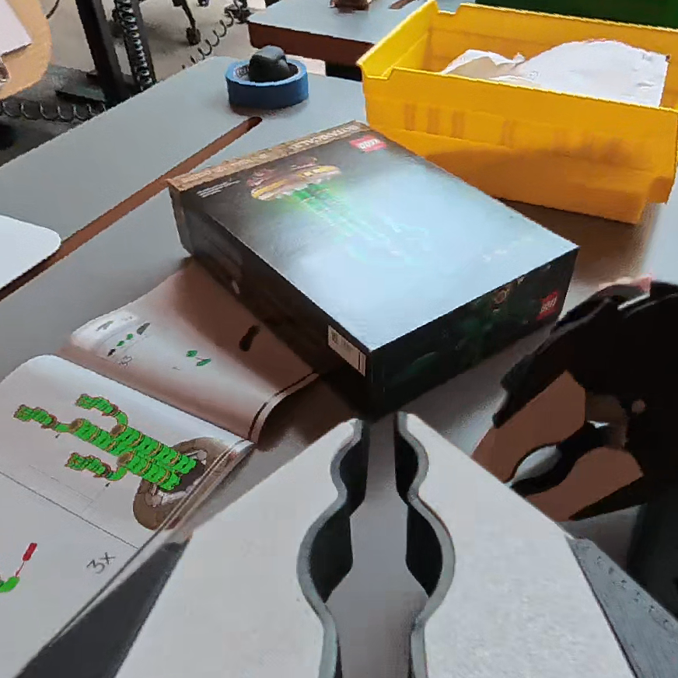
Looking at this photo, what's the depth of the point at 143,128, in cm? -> 79.5 centimeters.
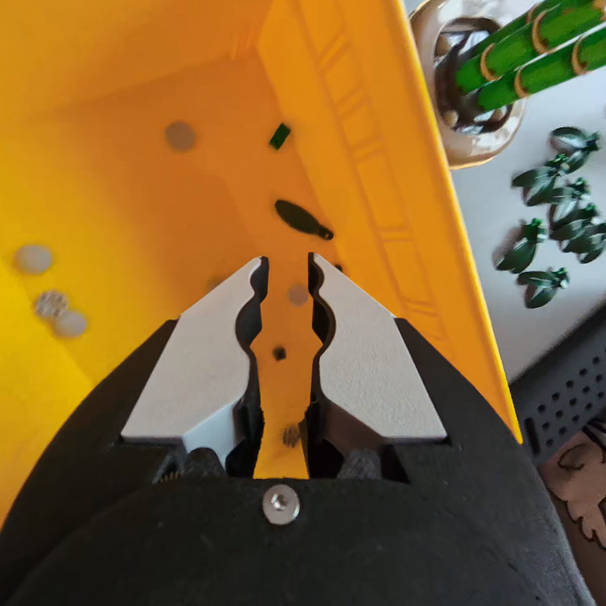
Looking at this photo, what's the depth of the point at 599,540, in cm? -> 35.6 centimeters.
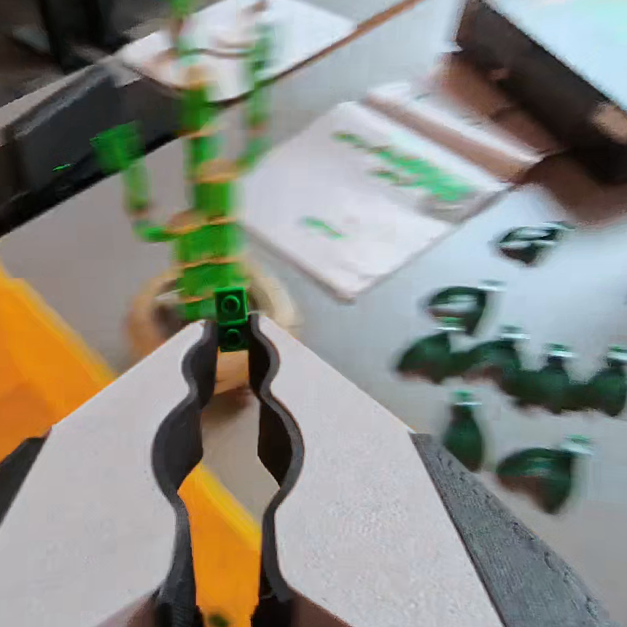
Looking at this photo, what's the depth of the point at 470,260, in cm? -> 47.3 centimeters.
